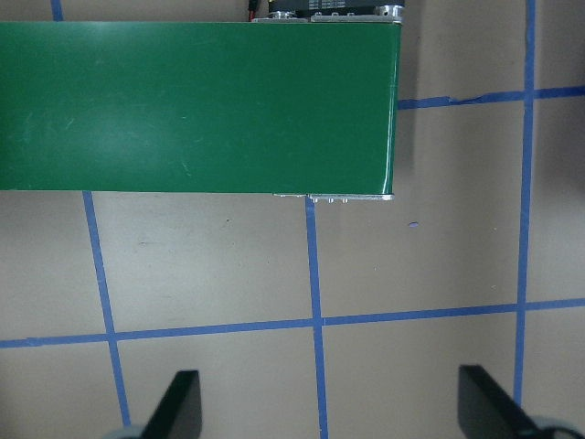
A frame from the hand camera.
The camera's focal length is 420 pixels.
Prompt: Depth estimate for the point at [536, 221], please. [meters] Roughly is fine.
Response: The camera is 0.48 m from the point at [536, 221].

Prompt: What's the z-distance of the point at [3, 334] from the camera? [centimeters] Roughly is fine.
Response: Around 50 cm.

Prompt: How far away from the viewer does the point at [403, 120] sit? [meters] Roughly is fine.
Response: Looks like 0.45 m.

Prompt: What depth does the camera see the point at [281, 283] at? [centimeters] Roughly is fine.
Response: 49 cm.

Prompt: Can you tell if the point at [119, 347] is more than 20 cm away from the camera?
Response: yes

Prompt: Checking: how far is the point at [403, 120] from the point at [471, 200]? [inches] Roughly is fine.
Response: Around 5 in, point to point.

